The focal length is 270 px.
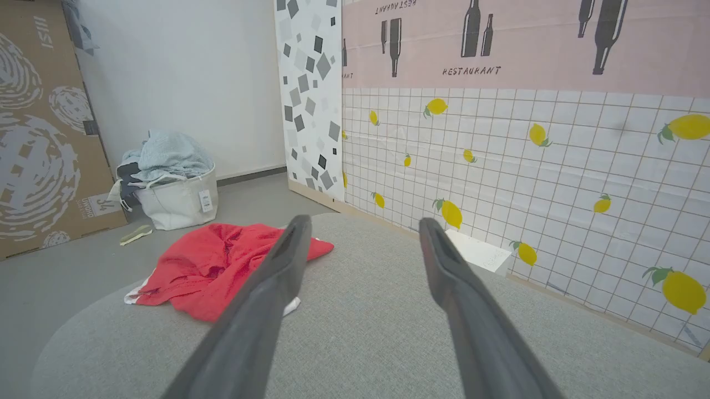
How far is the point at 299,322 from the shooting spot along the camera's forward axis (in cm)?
30.3

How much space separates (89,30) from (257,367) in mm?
1925

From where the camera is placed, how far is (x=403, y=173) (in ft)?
3.489

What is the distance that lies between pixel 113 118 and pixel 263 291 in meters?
1.906

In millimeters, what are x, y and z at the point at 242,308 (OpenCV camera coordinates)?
(-27, 27, 66)

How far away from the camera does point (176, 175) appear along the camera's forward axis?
123.1cm

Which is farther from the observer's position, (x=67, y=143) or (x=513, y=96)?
(x=67, y=143)

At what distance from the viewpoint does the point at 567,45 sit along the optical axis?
0.617 m

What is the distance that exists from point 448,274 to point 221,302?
0.973 feet

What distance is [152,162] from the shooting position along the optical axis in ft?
3.974

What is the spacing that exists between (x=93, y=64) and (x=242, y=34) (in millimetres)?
795

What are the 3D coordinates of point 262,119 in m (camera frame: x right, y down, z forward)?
(-0.644, -0.562, 1.912)

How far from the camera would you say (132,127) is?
4.880ft

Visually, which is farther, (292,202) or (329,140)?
(292,202)

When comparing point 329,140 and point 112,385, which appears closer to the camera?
point 112,385

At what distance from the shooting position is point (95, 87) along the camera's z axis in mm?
1340

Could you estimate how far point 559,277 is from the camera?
752mm

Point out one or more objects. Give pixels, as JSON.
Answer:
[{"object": "garment", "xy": [214, 269]}]
